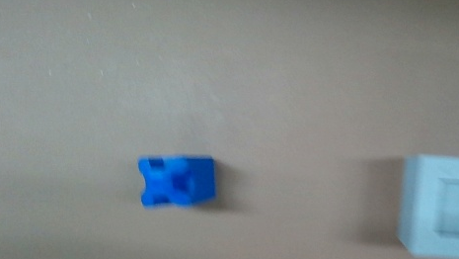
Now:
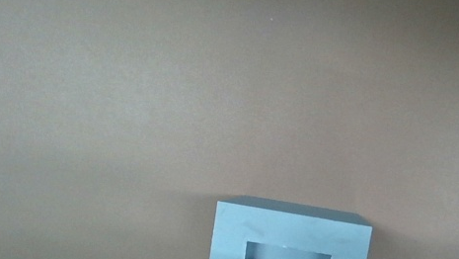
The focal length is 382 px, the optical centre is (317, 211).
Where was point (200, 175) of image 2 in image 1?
[373, 146]
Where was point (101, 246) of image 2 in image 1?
[305, 204]
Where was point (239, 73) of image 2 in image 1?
[396, 70]
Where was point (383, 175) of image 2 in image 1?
out of view
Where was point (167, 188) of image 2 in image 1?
[350, 158]
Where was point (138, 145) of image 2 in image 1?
[328, 129]
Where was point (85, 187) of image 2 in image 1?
[291, 163]
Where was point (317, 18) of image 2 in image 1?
[450, 24]
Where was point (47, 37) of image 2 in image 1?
[260, 59]
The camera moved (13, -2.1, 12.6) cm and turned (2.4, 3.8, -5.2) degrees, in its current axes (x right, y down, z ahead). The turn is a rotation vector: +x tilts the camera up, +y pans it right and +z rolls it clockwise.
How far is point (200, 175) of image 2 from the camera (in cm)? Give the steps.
Same point in image 1: (373, 146)
Lens distortion: small
Without the rotation = (373, 146) rotated by (-2.4, -3.8, 5.2) degrees = (352, 167)
Shift in x = 352 − 200 = 152 px
Pixels from centre = 352 − 317 = 35 px
Depth = (focal length × move right − pixels from centre × move ahead) ÷ shift = (382 × 13 − 35 × 12.6) ÷ 152 = (4966 − 441) ÷ 152 = 4525 ÷ 152 = 29.8 cm
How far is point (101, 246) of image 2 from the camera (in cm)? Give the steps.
Same point in image 1: (305, 204)
Lens distortion: small
Without the rotation = (305, 204) rotated by (-2.4, -3.8, 5.2) degrees = (280, 218)
Shift in x = 280 − 101 = 179 px
Pixels from centre = 280 − 317 = -37 px
Depth = (focal length × move right − pixels from centre × move ahead) ÷ shift = (382 × 13 − (-37) × 12.6) ÷ 179 = (4966 − (-466.2)) ÷ 179 = 5432.2 ÷ 179 = 30.3 cm
